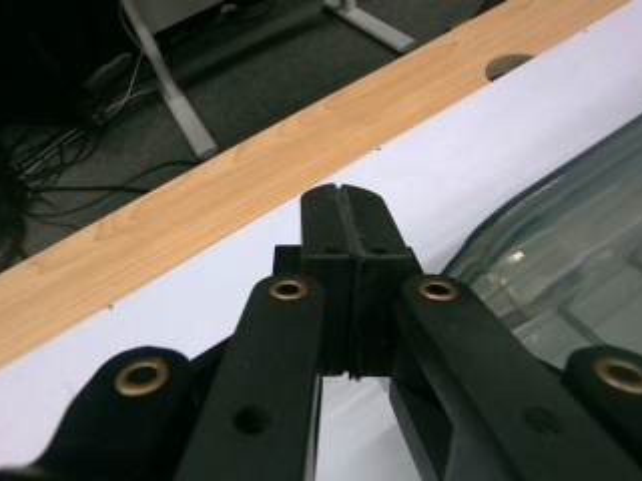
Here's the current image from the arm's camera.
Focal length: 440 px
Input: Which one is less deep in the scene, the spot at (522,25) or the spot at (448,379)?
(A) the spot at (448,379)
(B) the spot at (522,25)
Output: (A)
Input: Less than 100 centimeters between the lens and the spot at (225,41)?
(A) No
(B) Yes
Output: (A)
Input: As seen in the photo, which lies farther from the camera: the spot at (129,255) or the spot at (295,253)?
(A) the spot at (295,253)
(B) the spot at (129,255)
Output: (B)
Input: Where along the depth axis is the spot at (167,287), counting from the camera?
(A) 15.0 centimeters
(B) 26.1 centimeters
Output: (B)
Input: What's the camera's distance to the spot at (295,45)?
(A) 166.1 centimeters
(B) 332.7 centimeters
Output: (A)
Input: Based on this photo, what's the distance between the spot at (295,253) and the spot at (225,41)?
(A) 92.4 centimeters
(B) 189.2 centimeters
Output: (B)
